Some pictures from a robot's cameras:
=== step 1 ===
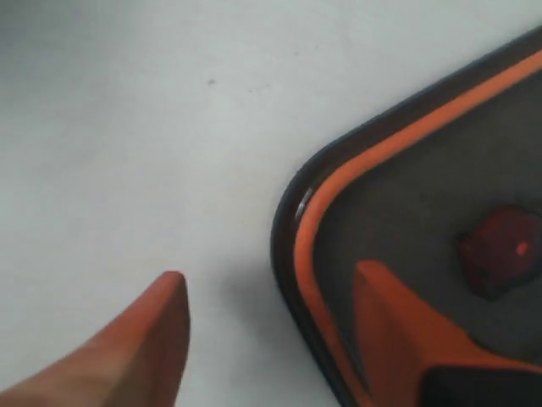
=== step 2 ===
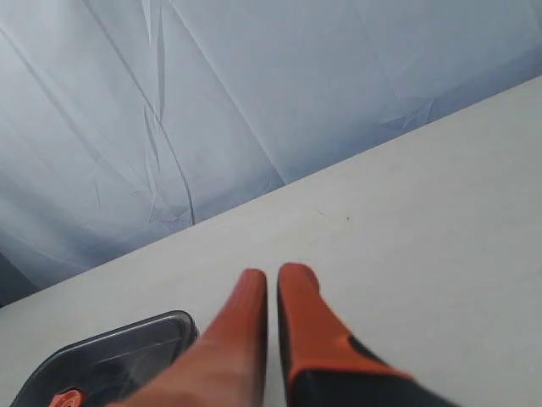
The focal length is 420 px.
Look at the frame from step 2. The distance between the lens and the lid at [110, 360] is 46 centimetres.
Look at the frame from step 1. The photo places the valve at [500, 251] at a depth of 17 centimetres.
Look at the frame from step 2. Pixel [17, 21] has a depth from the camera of 68 centimetres.
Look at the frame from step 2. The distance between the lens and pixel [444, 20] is 59 centimetres.
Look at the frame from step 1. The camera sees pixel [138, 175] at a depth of 14 centimetres.
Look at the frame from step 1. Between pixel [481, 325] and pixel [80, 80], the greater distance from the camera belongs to pixel [481, 325].
